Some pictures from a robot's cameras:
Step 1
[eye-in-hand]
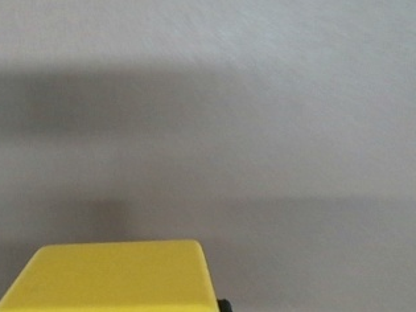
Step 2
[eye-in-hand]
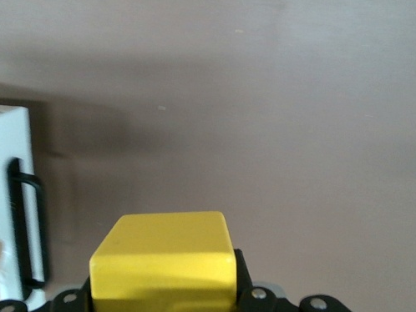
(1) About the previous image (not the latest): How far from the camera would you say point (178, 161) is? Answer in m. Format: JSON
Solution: {"result_m": 0.23}
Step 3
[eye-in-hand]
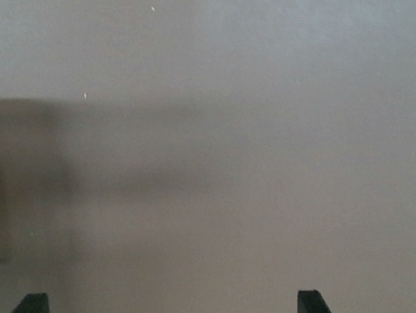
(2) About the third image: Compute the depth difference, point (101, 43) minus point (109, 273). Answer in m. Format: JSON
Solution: {"result_m": -0.09}
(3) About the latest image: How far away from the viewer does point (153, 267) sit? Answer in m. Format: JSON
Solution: {"result_m": 0.65}
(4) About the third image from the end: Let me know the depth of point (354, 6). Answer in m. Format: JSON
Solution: {"result_m": 0.22}
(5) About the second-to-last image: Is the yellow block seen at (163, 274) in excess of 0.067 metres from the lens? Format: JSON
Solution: {"result": true}
